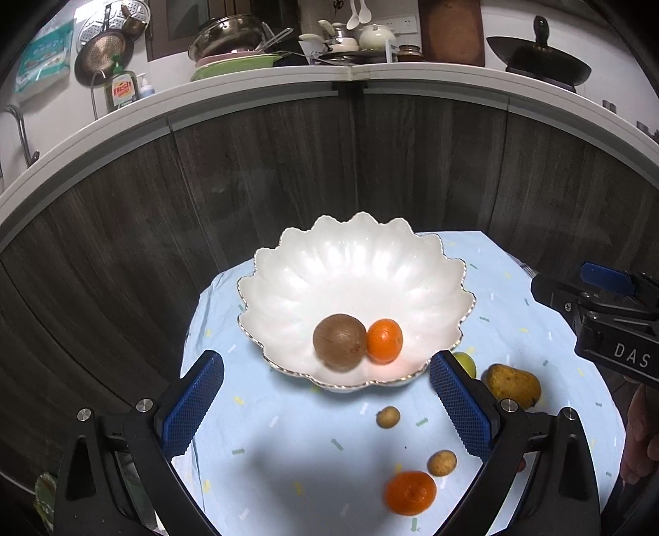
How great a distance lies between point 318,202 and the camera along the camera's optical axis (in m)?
0.617

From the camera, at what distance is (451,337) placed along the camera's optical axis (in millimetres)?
231

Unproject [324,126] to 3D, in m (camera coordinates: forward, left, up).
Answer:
(0.515, 0.004, 0.361)

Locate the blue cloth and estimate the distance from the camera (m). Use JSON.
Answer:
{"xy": [296, 437], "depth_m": 0.219}

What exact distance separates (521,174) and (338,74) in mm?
447

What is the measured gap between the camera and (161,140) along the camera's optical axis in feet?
0.980

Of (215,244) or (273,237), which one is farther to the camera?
(273,237)

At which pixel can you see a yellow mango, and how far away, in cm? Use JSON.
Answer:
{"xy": [511, 385], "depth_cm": 19.6}

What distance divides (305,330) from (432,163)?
0.446 metres

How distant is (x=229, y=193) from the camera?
439 mm

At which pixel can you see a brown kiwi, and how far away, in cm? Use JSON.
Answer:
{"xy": [340, 341], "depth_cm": 23.8}

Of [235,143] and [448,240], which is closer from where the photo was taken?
[235,143]

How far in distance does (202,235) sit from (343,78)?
0.475 m

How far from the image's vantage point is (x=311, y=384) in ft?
0.869

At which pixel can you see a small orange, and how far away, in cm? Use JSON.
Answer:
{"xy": [384, 341], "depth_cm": 24.8}

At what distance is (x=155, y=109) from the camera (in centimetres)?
25.1

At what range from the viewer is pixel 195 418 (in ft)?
0.243

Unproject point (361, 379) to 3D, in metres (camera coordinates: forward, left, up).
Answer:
(0.248, -0.036, -0.103)

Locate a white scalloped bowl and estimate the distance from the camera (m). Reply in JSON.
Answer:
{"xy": [354, 268], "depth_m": 0.390}

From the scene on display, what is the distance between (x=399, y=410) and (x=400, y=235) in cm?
24.9

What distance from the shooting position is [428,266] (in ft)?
1.118
